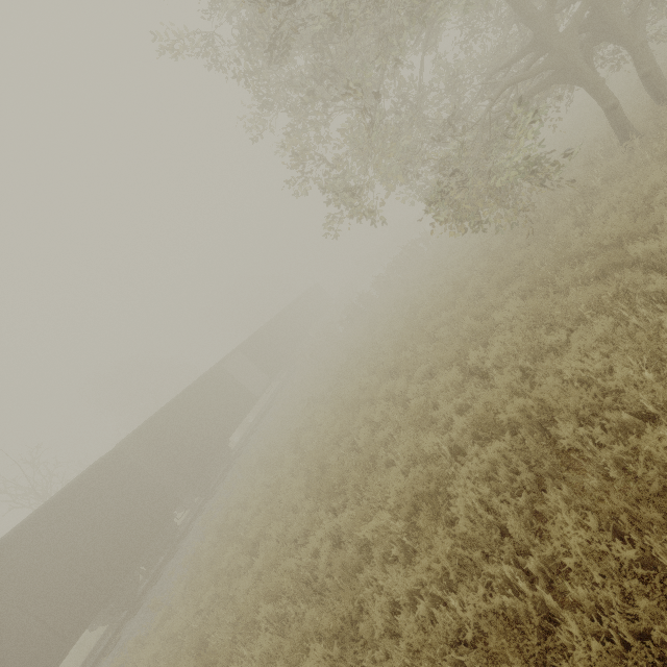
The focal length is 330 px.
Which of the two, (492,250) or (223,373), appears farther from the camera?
(223,373)

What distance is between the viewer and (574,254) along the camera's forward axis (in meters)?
7.23

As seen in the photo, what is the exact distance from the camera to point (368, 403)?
10.4m

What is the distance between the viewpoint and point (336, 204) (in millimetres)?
9891

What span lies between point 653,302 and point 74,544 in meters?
16.5

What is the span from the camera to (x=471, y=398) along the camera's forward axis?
646 cm

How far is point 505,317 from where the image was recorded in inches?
311

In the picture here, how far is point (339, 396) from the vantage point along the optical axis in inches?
517

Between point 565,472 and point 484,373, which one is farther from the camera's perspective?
point 484,373

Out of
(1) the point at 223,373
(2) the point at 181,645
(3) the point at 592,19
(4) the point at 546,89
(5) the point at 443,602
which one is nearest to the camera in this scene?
(5) the point at 443,602

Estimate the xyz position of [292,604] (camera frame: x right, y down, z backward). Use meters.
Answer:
(-0.73, 4.79, -5.88)

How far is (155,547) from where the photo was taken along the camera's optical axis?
13328 millimetres

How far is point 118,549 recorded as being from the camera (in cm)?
1193

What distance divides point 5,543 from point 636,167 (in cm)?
2046

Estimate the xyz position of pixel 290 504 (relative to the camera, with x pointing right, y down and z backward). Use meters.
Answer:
(-1.18, 4.69, -9.12)

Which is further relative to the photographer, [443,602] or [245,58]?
[245,58]

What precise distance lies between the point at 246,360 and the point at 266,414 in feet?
29.4

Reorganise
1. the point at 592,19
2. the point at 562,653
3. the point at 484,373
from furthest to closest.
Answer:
the point at 592,19 → the point at 484,373 → the point at 562,653

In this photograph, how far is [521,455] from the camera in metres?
4.56

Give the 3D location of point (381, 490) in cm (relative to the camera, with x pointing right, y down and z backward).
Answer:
(91, 293, -624)
